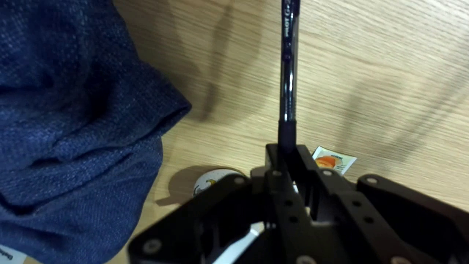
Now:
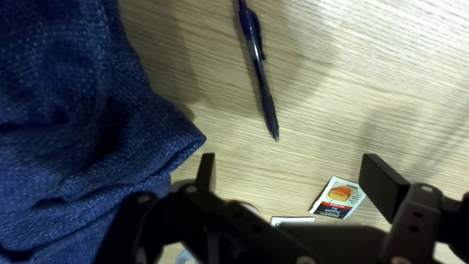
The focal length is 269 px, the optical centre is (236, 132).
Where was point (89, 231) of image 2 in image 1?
[85, 190]
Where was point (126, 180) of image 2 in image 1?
[115, 143]
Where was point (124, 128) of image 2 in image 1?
[110, 94]
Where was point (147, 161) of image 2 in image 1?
[134, 125]
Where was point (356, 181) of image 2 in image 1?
[341, 151]
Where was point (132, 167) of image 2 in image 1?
[120, 130]
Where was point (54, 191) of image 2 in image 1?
[50, 151]
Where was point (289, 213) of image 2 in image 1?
hidden
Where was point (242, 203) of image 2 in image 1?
[231, 169]
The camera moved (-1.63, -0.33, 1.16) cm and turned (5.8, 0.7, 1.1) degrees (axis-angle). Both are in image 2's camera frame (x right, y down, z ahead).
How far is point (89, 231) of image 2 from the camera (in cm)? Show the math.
In image 1: (85, 190)
Lens distortion: small
Corrected for the turn = (85, 190) rotated by (-5.8, -0.7, -1.1) degrees = (78, 223)
Shift in x = 78 − 89 = -11 px
Pixels from centre = 78 − 236 = -158 px
Depth = (focal length × move right − pixels from centre × move ahead) / shift = (269 × (-1.63) − (-158) × 1.16) / (-11) = (-438.47 − (-183.28)) / (-11) = -255.19 / (-11) = 23.2 cm
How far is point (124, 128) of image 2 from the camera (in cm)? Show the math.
In image 1: (110, 94)
Lens distortion: small
Corrected for the turn = (110, 94) rotated by (-5.8, -0.7, -1.1) degrees = (107, 124)
Shift in x = 107 − 124 = -17 px
Pixels from centre = 107 − 236 = -129 px
Depth = (focal length × move right − pixels from centre × move ahead) / shift = (269 × (-1.63) − (-129) × 1.16) / (-17) = (-438.47 − (-149.64)) / (-17) = -288.83 / (-17) = 17.0 cm
